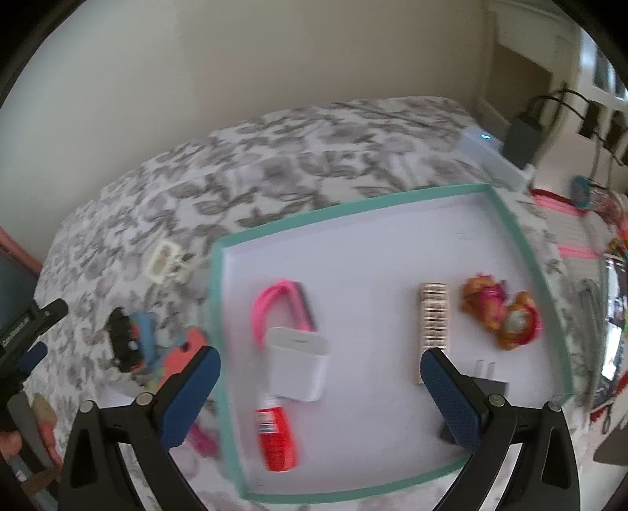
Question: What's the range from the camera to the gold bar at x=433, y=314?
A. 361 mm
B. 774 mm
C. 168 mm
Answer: C.

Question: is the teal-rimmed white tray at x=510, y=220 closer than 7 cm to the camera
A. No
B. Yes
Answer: A.

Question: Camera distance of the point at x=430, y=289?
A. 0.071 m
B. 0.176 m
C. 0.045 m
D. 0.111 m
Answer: B.

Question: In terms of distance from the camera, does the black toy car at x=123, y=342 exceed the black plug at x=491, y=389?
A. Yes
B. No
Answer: A.

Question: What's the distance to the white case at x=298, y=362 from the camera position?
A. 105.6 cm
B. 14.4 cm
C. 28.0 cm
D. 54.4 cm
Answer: B.

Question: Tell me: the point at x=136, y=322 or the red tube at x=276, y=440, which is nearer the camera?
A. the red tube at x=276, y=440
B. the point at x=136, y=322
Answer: A.

